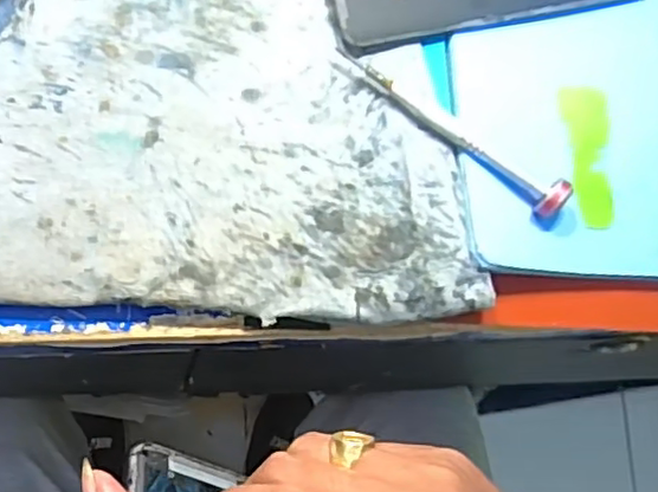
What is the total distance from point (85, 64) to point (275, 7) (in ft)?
0.321

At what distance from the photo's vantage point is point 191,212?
326mm

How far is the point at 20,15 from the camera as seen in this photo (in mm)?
336

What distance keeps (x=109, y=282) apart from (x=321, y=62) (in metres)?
0.150

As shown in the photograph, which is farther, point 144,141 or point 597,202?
point 597,202

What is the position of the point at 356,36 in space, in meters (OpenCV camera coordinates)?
(0.008, -0.098, 0.366)

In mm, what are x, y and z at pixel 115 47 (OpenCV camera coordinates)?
(-105, -96, 344)

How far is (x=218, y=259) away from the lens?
32.2 centimetres

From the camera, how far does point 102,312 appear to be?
31.4 cm

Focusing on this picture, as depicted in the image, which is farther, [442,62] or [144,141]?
[442,62]

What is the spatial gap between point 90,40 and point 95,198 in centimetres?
8.0

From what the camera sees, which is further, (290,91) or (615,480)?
(615,480)

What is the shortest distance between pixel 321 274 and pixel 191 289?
0.195ft

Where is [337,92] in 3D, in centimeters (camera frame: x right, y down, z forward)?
(0.0, -7.2, 36.2)

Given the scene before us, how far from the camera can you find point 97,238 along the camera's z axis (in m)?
0.312

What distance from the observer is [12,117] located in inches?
12.68

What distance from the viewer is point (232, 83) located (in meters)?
0.353

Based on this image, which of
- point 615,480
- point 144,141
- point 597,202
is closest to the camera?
point 144,141

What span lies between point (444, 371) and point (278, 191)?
1.325 ft

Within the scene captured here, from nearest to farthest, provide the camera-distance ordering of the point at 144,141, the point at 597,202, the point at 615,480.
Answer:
1. the point at 144,141
2. the point at 597,202
3. the point at 615,480

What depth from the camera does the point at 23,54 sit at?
332 mm

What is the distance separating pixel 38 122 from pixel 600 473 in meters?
1.150

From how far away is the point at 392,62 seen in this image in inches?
14.62
